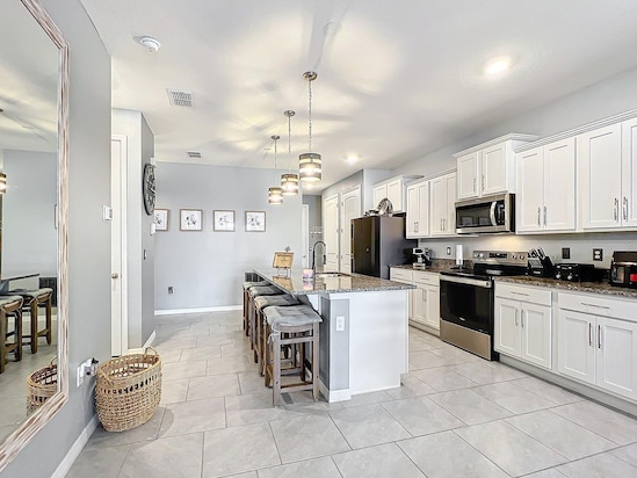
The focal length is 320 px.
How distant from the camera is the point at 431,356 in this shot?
142 inches

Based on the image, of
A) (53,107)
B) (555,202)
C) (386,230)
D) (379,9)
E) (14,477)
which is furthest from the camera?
(386,230)

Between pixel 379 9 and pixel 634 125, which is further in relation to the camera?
pixel 634 125

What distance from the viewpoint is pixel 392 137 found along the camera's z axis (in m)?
4.62

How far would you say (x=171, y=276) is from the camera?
562cm

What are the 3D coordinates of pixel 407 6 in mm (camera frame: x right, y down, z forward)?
(548, -1447, 2074)

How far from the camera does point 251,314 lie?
373 cm

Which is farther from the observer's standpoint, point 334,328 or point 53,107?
point 334,328

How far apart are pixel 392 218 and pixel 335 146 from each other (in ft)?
5.06

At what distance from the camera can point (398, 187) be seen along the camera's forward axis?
567cm

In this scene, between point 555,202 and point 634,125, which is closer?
point 634,125

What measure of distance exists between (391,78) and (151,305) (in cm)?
387

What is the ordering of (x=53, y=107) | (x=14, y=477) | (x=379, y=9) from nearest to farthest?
(x=14, y=477), (x=53, y=107), (x=379, y=9)

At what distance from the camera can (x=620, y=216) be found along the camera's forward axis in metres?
2.73

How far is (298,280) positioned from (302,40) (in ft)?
6.67

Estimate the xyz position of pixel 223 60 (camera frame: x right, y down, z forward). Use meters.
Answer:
(-0.78, -1.43, 2.58)

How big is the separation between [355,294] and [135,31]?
8.27ft

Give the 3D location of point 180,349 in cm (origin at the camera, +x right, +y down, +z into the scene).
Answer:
(-164, 131, 365)

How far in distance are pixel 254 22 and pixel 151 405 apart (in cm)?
271

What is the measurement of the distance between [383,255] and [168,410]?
3887mm

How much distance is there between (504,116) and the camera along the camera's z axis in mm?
3956

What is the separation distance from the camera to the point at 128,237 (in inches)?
136

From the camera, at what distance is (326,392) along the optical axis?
2577 mm
